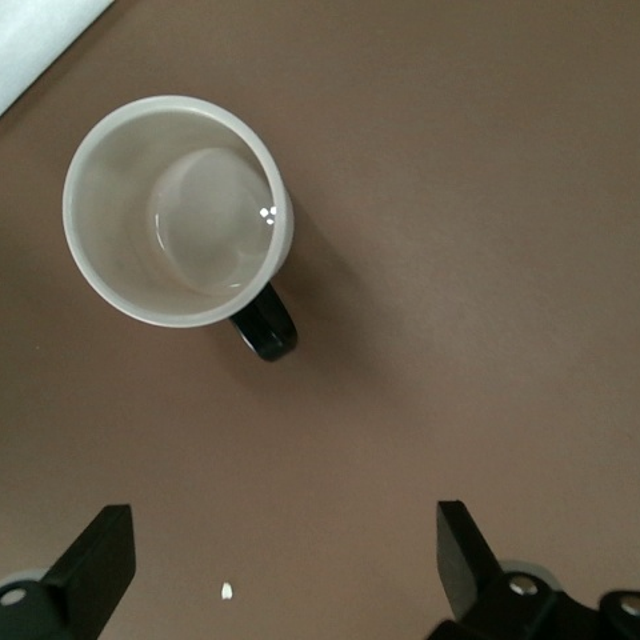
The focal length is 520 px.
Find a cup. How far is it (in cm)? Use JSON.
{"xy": [179, 216], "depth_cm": 30.5}
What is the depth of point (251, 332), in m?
0.264
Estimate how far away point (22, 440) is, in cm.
32.6
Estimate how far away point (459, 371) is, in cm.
31.1
